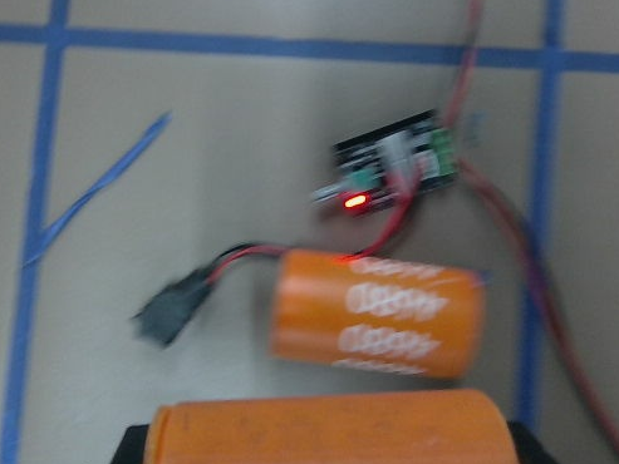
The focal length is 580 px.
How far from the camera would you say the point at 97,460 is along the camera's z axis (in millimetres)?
268

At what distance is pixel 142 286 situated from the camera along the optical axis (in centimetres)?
27.4

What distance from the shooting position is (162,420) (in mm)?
137

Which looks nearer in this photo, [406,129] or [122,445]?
[122,445]

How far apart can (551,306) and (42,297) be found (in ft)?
0.79

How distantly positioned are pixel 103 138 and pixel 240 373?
131 mm

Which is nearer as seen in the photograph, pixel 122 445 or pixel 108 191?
pixel 122 445

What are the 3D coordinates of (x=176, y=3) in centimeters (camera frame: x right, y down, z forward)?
(-6.5, -11.3, 28.3)

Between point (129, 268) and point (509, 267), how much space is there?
18.0 cm

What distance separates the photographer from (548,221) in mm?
283

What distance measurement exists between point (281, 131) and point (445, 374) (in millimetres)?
133

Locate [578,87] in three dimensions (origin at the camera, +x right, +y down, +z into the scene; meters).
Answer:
(0.129, -0.070, 0.288)

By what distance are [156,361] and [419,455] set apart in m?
0.17

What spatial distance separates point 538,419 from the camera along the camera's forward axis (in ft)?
0.91

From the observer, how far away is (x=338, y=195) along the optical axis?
26.9cm

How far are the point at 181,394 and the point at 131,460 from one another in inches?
5.86

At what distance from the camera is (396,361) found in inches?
9.31

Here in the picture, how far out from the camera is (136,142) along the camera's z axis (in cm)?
27.8

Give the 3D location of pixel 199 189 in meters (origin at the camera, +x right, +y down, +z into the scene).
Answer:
(-0.053, -0.020, 0.278)

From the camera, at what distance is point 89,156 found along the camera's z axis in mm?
277
